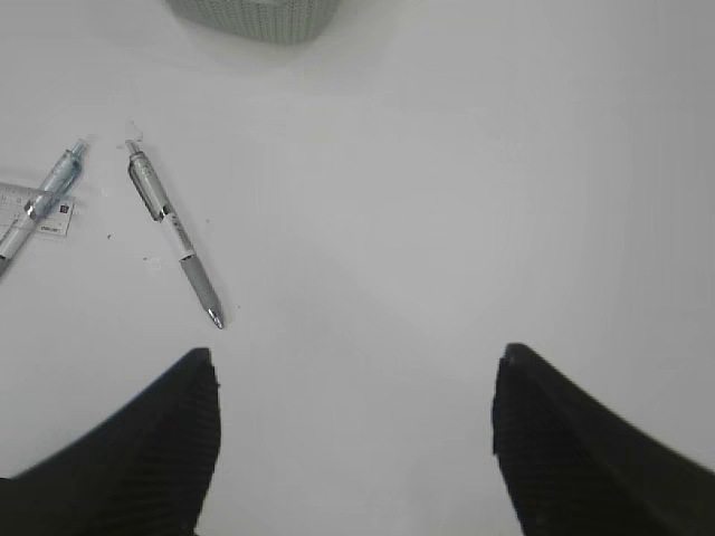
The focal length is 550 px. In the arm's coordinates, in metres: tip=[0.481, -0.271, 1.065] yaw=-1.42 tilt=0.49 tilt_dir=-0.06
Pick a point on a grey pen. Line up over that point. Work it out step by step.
Grey pen: at (142, 173)
Where the gripper would land: (304, 302)
Error right in the image ≈ -0.113 m
Error up in the image ≈ 0.093 m
Image right, in the arm's axes = (cos(yaw), sin(yaw)) = (cos(-1.42), sin(-1.42)) = (0.150, -0.989)
Image up, in the arm's axes = (-sin(yaw), cos(yaw)) = (0.989, 0.150)
Move = error right × image right + error up × image up = -0.113 × (0.150, -0.989) + 0.093 × (0.989, 0.150) = (0.075, 0.126) m
Target = tip + move = (0.481, -0.271) + (0.075, 0.126) = (0.556, -0.145) m
Distance to move = √(0.075² + 0.126²) = 0.147 m
Lined up before moving (within 0.02 m)? 0.147 ≥ 0.02, so no
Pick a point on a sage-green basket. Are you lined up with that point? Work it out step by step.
Sage-green basket: at (279, 21)
Where the gripper would land: (304, 302)
Error right in the image ≈ -0.016 m
Error up in the image ≈ 0.193 m
Image right, in the arm's axes = (cos(yaw), sin(yaw)) = (cos(-1.42), sin(-1.42)) = (0.150, -0.989)
Image up, in the arm's axes = (-sin(yaw), cos(yaw)) = (0.989, 0.150)
Move = error right × image right + error up × image up = -0.016 × (0.150, -0.989) + 0.193 × (0.989, 0.150) = (0.188, 0.045) m
Target = tip + move = (0.481, -0.271) + (0.188, 0.045) = (0.669, -0.226) m
Distance to move = √(0.188² + 0.045²) = 0.193 m
Lined up (within 0.02 m)? 0.193 ≥ 0.02, so no
